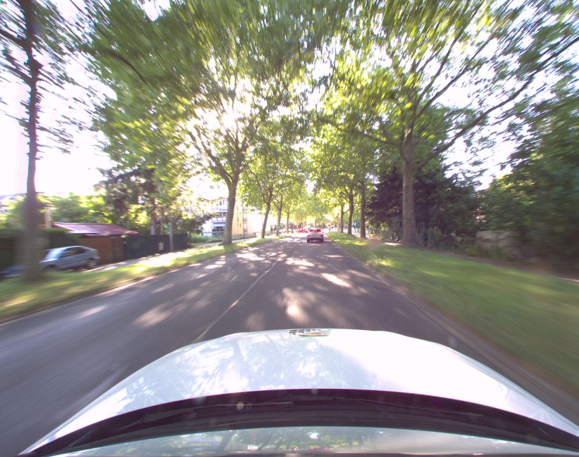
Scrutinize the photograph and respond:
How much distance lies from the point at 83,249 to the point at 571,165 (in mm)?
28020

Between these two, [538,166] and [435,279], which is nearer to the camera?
[435,279]

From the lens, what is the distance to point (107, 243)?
19282 mm

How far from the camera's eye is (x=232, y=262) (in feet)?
39.8

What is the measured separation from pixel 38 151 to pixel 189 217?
25.2 metres

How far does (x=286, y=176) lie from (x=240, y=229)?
33.3 metres

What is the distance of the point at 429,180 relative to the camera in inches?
926

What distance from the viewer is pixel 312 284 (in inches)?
279

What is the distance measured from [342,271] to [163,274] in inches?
242

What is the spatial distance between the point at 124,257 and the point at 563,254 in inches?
1043

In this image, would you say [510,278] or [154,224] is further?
[154,224]

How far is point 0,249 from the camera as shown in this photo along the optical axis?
512 inches

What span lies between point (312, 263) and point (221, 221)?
5150 cm

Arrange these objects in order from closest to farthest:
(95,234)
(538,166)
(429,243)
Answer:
(538,166)
(95,234)
(429,243)

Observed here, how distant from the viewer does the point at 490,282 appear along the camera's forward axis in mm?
5662

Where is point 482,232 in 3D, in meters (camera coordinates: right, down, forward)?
(13.15, 0.25, 17.10)

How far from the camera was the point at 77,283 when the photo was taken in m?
7.47

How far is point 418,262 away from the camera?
9.09 meters

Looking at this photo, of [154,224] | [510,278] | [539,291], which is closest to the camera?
[539,291]

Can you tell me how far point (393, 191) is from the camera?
2915 cm

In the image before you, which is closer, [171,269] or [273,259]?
[171,269]

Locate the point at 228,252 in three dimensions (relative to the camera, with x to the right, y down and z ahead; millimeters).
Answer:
(-3926, 1507, 17421)

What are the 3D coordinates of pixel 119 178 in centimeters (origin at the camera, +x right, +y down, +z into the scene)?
(-1521, -442, 2490)
